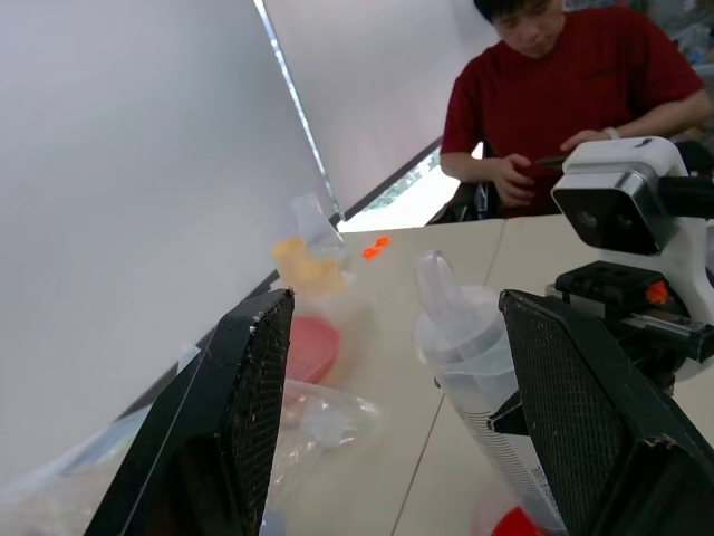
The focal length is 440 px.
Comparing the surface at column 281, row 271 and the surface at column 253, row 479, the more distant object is the surface at column 281, row 271.
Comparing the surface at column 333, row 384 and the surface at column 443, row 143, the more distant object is the surface at column 443, row 143.
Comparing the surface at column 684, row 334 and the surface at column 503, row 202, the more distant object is the surface at column 503, row 202.
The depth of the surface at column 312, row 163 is 108.5 cm.
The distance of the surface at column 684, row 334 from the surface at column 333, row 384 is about 41.1 cm.
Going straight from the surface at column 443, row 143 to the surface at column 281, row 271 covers 70.4 cm.
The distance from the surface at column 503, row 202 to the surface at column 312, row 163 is 46.9 cm.
